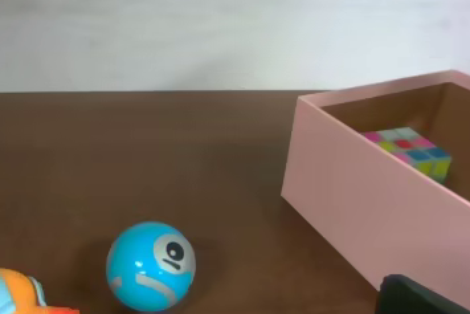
Q1. If the wrist camera were rolled a half turn about its viewing axis before the shot, which side of the multicoloured cube @ column 403, row 142 would the blue ball appear on, left or right?
A1. right

Q2. If a vertical line swept across the image from left to right, which would it hit last: the multicoloured cube @ column 403, row 142 or the blue ball?
A2. the multicoloured cube

Q3. If the multicoloured cube @ column 403, row 142 and the blue ball were towed in a line straight toward the camera, would the blue ball be in front?
A3. yes

Q4. Would the multicoloured cube @ column 403, row 142 lead if the blue ball and the multicoloured cube @ column 403, row 142 got reeled in toward the camera together?
A4. no

